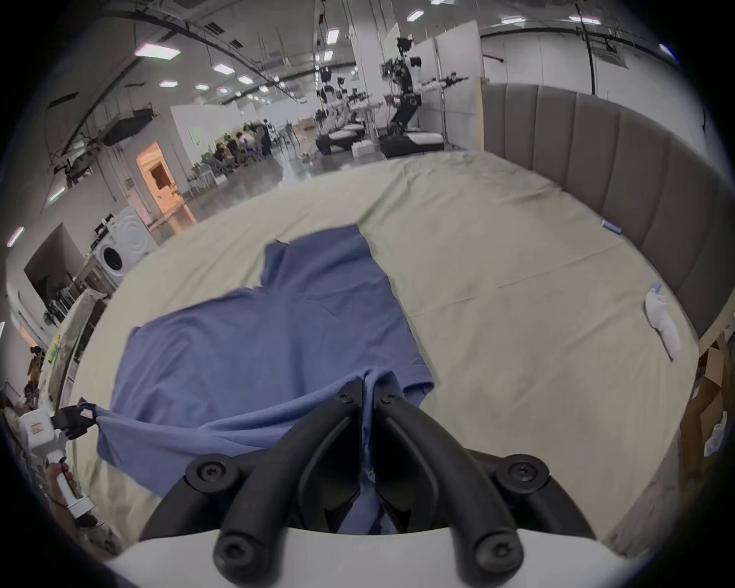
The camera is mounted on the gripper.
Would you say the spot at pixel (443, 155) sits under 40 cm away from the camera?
no
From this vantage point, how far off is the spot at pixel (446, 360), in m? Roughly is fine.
approx. 0.21 m
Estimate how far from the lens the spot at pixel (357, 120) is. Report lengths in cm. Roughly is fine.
approx. 321 cm
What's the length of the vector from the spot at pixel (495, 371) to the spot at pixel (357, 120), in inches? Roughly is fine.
approx. 177 in
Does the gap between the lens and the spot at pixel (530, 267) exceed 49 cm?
no
